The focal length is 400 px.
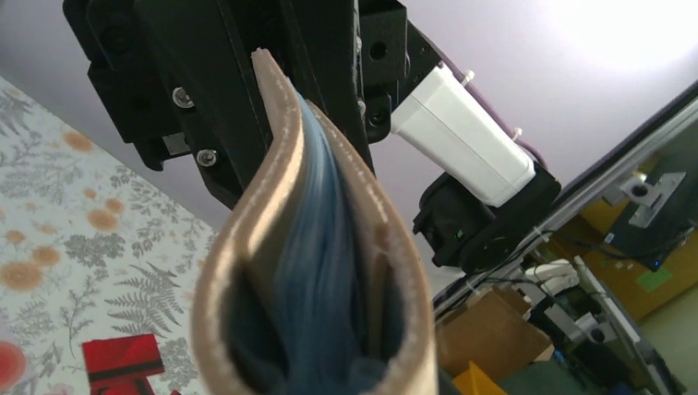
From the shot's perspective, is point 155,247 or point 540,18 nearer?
point 155,247

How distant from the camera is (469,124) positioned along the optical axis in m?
0.296

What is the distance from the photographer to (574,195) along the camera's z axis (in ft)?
2.554

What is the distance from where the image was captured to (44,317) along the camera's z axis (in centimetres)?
42.5

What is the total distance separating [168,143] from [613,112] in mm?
816

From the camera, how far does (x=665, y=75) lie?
0.704m

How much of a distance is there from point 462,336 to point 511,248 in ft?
1.920

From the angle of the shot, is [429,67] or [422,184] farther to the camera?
[422,184]

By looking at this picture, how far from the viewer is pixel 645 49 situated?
0.685 metres

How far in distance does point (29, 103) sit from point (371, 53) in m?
0.729

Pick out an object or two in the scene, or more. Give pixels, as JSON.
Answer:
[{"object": "holder", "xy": [260, 274]}]

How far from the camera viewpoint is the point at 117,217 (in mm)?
599

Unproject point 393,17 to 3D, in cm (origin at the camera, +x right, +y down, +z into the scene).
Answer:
(1.5, -6.2, 13.6)

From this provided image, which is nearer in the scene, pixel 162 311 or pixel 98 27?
pixel 98 27

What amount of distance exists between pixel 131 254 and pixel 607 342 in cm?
90.3

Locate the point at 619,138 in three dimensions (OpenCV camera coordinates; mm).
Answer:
(506, -110, 752)

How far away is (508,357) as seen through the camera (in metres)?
0.934

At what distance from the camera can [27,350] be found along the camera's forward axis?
39.2cm
